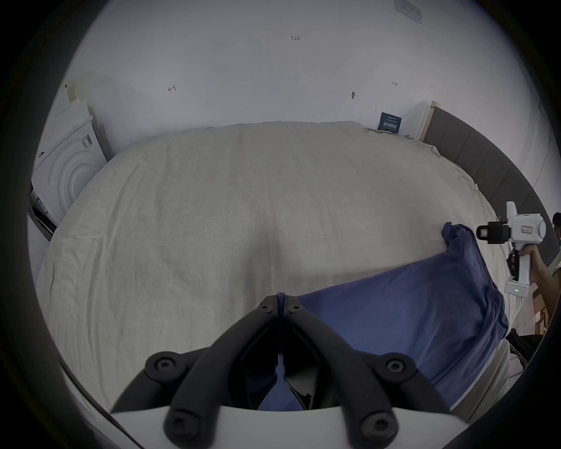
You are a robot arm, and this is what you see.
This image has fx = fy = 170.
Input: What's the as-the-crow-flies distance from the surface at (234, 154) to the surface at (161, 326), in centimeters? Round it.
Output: 46
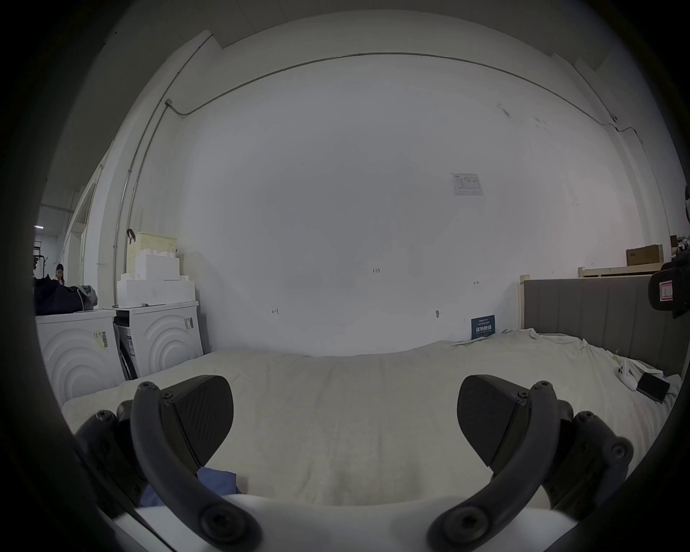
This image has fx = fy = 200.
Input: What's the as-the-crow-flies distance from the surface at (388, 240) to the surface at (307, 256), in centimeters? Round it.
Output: 49
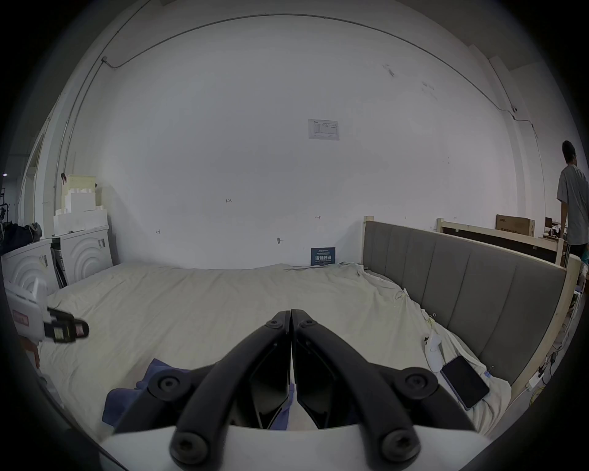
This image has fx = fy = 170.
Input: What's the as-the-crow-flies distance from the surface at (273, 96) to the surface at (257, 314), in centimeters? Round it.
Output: 141
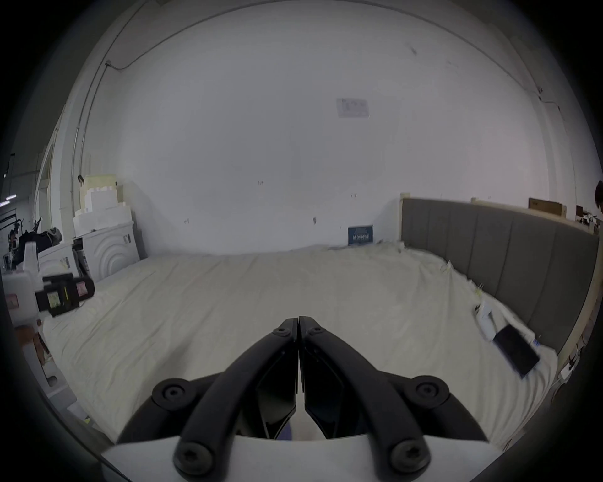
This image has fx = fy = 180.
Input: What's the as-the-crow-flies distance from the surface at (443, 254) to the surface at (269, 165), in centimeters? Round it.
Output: 112
